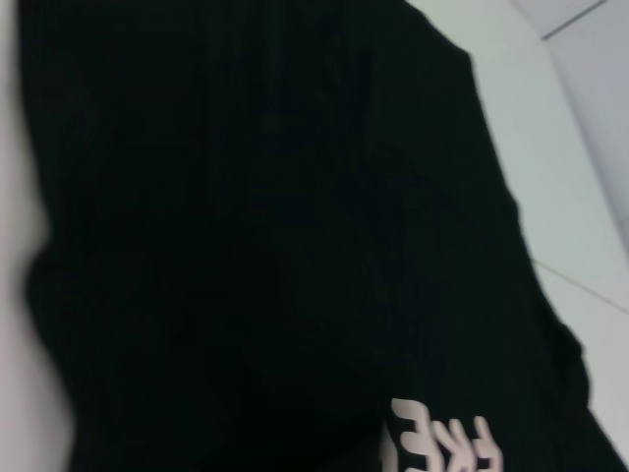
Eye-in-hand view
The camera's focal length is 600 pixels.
> Work out which of the point at (x=274, y=93) and the point at (x=377, y=437) is closer to the camera.
the point at (x=377, y=437)
> Need depth of the shirt at (x=247, y=247) from the camera. (in inches)
12.0 inches
> Could you figure out which of the point at (x=582, y=154) and the point at (x=38, y=388) is farther away?
the point at (x=582, y=154)
> Given 8 inches, is the point at (x=393, y=142) nearer the camera than that?
no
